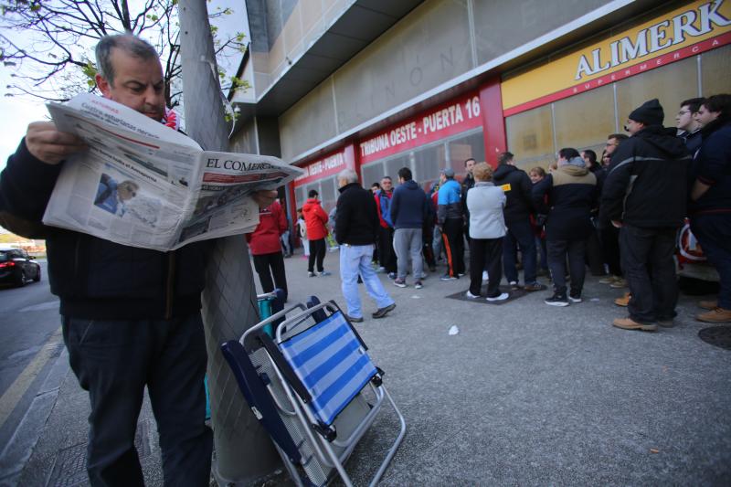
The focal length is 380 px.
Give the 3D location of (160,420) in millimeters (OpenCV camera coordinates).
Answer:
(-836, 723, 1568)

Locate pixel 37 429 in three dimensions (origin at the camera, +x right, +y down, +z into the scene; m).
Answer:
(-2.59, 1.48, 3.05)

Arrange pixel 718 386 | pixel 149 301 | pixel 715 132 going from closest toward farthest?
pixel 149 301, pixel 718 386, pixel 715 132

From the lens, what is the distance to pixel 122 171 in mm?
1285

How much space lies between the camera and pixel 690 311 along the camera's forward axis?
13.3ft

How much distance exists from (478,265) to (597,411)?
10.2ft

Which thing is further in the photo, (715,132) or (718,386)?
(715,132)

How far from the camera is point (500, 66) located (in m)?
7.95

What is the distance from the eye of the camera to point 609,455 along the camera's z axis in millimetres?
2043

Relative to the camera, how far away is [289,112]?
17500 mm

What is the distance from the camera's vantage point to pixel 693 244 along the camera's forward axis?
14.7ft

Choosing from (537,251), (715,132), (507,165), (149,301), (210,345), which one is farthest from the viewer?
(537,251)

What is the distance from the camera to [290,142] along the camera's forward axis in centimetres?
1781

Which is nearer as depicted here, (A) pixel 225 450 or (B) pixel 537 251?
(A) pixel 225 450

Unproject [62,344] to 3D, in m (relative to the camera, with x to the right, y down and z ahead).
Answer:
(-4.51, 1.50, 5.73)

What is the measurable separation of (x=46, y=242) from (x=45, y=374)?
14.2 feet

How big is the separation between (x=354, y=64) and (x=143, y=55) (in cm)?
1224

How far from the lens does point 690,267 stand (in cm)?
455

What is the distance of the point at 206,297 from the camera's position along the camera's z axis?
200 centimetres

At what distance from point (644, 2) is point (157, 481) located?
819cm

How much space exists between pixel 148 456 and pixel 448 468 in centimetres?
192

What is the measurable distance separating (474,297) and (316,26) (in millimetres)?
10570

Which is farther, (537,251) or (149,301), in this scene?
(537,251)
